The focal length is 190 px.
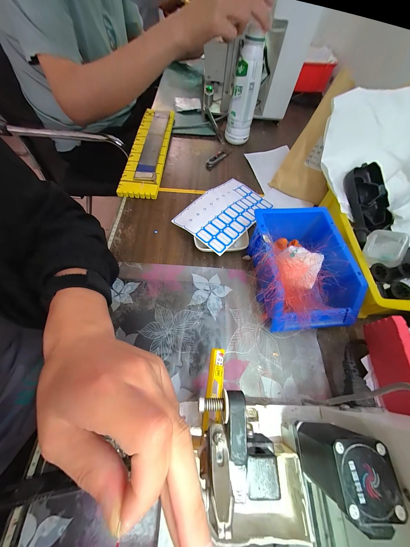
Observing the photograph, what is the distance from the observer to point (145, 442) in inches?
3.31

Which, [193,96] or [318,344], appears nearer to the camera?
[318,344]

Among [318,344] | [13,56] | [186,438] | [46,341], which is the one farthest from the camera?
[13,56]

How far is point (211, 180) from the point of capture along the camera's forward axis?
0.47 m

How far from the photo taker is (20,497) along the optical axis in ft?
0.58

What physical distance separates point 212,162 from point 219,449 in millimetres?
528

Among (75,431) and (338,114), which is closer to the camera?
(75,431)

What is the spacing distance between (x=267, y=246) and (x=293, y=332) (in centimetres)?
13.8

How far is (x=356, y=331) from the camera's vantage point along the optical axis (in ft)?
0.95

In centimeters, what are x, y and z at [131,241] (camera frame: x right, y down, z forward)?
(-13.7, -6.0, 34.8)

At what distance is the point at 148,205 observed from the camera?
395mm

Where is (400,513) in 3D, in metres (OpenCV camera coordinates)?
(0.127, 0.156, 0.120)

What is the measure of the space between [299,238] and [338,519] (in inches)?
13.58

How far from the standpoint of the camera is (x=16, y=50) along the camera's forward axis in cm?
46.1

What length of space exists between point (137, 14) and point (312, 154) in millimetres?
937

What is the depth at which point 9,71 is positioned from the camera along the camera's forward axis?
1.790ft

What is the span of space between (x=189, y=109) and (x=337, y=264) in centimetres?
69.1

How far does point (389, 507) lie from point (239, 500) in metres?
0.10

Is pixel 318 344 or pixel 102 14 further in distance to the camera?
pixel 102 14

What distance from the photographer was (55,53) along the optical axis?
0.38 metres

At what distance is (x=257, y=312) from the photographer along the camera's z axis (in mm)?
295

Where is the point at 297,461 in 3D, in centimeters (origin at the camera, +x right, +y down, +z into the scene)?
(8.5, 17.2, 17.0)

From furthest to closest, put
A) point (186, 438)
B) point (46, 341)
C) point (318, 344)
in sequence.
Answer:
point (318, 344)
point (46, 341)
point (186, 438)
